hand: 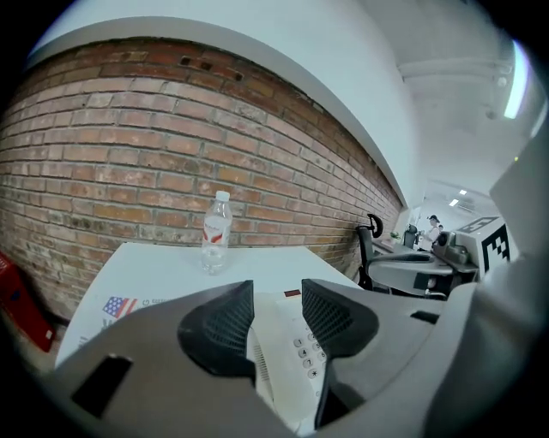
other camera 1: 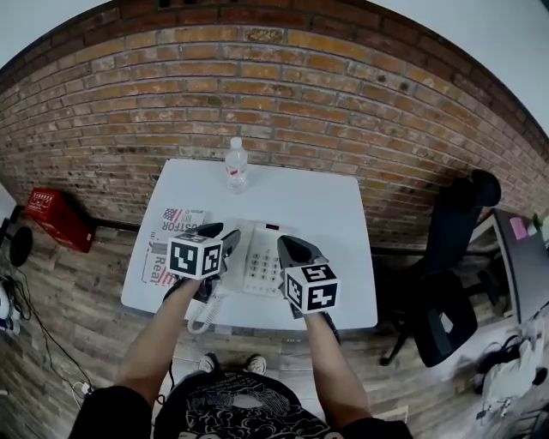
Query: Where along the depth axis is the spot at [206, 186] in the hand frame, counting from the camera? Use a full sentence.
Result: The camera is separated from the spot at [206, 186] in the hand frame by 392 mm.
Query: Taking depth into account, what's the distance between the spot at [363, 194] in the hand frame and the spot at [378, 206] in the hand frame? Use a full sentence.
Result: The segment joining the spot at [363, 194] in the hand frame and the spot at [378, 206] in the hand frame has a length of 447 mm.
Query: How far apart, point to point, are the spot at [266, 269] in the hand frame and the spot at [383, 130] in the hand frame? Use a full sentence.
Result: The distance separating the spot at [266, 269] in the hand frame and the spot at [383, 130] in the hand frame is roughly 1043 mm.
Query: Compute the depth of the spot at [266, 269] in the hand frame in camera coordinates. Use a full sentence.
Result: The spot at [266, 269] in the hand frame lies at roughly 434 mm from the camera.
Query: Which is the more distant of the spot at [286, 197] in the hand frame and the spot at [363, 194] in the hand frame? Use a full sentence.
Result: Depth comparison of the spot at [286, 197] in the hand frame and the spot at [363, 194] in the hand frame: the farther is the spot at [363, 194] in the hand frame.
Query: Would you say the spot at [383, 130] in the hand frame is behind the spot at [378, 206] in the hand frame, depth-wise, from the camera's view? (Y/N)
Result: N.
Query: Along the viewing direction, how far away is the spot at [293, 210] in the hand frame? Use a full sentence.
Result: From the lens, the spot at [293, 210] in the hand frame is about 600 mm away.
